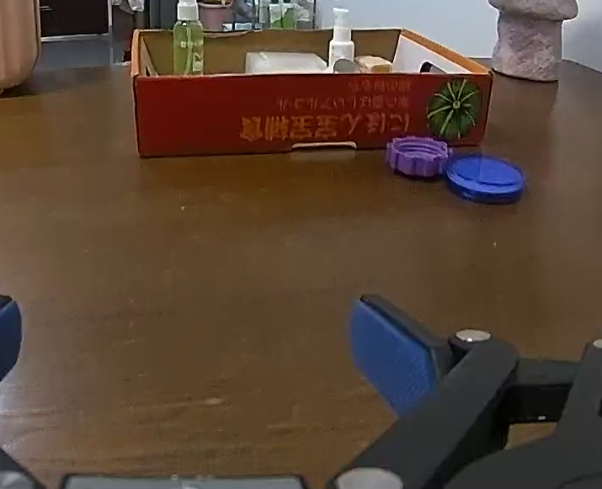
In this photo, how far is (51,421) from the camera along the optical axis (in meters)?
0.25

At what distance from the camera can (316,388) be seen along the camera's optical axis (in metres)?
0.28

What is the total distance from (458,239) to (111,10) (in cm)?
467.9

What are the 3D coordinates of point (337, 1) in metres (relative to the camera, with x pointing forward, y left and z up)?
(2.059, -0.143, 0.829)

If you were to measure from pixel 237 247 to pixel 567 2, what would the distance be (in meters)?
0.66

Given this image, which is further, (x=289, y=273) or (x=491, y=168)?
(x=491, y=168)

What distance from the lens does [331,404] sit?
27.6cm

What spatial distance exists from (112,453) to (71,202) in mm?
241

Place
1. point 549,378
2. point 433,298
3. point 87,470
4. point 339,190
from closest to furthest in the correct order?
point 549,378 → point 87,470 → point 433,298 → point 339,190

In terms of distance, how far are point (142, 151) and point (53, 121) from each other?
14.3 cm

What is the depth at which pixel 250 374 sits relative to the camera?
0.29 m

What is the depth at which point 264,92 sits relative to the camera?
0.50m

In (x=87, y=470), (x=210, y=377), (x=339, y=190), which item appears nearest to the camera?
(x=87, y=470)

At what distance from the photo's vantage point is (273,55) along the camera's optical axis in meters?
0.68

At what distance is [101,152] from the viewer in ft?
1.69

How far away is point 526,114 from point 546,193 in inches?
9.02

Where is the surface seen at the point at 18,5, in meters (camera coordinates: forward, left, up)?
(0.600, 0.305, 0.258)

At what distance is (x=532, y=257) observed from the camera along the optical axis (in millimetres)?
399

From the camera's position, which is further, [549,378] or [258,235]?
[258,235]

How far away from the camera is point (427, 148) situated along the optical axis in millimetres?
509

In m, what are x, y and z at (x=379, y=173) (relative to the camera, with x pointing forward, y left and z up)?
(0.508, -0.064, 0.056)

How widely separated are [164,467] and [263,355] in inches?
3.30

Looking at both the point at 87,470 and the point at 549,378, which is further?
the point at 87,470
